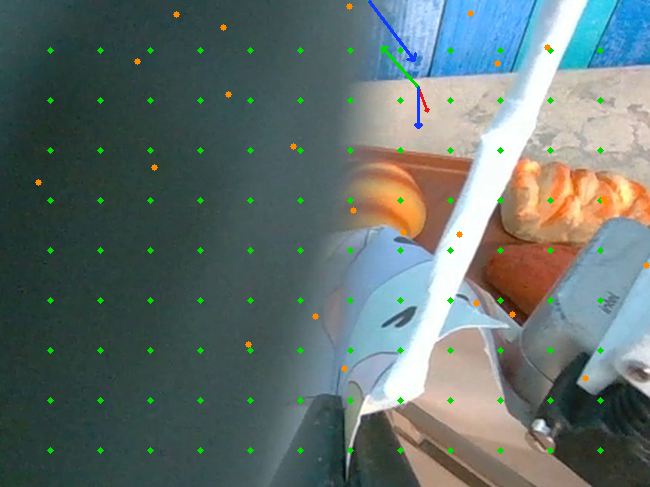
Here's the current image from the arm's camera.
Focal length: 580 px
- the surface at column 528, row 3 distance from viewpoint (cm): 55.0
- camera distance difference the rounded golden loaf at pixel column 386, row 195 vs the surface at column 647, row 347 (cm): 30.3
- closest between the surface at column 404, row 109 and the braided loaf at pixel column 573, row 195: braided loaf at pixel column 573, row 195
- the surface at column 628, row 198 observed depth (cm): 42.6
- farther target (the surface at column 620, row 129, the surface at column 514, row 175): surface at column 620, row 129
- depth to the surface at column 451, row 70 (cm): 59.5
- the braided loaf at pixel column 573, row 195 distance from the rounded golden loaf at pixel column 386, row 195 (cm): 14.3
